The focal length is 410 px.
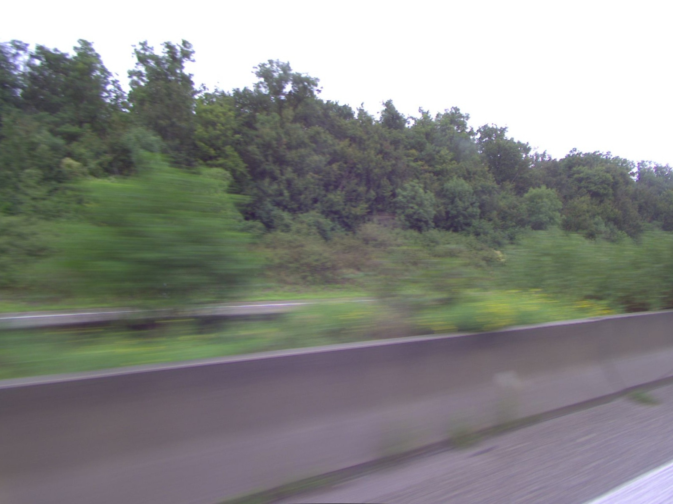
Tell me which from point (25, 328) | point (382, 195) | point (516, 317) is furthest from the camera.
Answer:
point (382, 195)

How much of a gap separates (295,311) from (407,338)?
1460 mm

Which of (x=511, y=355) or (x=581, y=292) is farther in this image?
(x=581, y=292)

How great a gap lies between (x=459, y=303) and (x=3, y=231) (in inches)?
1037

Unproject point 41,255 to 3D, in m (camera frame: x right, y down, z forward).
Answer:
(-2.78, 0.03, 3.94)

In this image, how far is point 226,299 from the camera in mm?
4106

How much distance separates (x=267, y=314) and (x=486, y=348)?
219cm

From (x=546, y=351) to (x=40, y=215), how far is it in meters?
29.4

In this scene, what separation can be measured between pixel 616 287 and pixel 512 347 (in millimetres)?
2973

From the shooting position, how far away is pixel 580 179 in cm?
6484

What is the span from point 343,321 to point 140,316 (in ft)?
6.17

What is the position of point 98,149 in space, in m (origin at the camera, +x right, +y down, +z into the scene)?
(-19.19, -7.94, 33.74)

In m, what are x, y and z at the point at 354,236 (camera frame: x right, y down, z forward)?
(1.57, -1.30, 35.22)

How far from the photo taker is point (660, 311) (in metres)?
5.68

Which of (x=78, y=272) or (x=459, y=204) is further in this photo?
(x=459, y=204)

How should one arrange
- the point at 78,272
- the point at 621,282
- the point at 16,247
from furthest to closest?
the point at 16,247, the point at 621,282, the point at 78,272

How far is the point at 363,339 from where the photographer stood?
3.51 meters

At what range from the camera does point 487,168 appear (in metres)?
54.0

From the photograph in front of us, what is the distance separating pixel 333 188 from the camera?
40.8 meters

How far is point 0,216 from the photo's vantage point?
899 inches

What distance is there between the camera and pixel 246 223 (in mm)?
4047

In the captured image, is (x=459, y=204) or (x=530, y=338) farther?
(x=459, y=204)

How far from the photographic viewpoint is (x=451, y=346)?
145 inches
